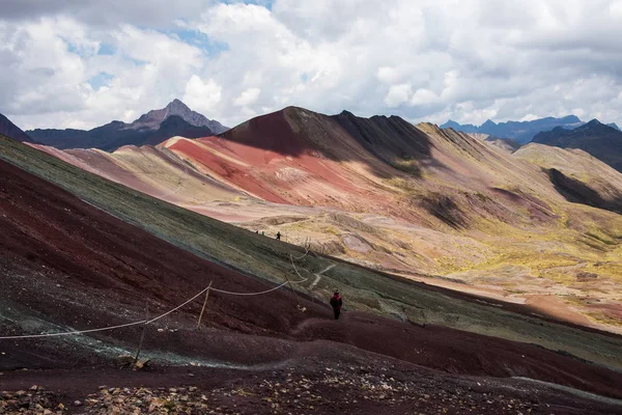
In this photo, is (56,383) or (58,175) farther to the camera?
(58,175)

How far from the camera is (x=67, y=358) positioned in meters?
16.1

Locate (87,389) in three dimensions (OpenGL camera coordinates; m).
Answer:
(-5.84, -4.75, -14.01)

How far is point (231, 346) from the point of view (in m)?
21.1

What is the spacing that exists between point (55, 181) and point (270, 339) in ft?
72.5

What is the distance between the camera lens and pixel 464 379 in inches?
1032

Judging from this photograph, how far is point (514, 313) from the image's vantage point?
5572cm

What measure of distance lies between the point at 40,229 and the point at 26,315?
9.36 m

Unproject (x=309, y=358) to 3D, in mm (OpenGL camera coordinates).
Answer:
(-64, -6234, -22156)

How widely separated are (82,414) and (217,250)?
89.1 ft

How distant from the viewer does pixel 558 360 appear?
37.4 meters

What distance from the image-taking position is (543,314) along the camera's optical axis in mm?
63312

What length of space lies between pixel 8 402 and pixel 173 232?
1061 inches

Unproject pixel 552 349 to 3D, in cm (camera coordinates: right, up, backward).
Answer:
(1982, -1164, -4409)

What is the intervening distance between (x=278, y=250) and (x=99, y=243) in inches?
899

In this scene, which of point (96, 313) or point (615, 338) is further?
point (615, 338)

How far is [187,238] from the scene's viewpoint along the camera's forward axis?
39.2m

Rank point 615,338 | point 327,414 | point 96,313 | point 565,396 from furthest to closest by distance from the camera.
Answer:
point 615,338 > point 565,396 > point 96,313 > point 327,414

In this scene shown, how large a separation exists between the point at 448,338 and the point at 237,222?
4881cm

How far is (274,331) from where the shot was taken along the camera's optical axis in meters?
27.9

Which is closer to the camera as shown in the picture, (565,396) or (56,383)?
(56,383)

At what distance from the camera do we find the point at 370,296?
144ft

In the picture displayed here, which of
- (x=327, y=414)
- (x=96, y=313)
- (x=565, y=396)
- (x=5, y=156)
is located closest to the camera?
(x=327, y=414)
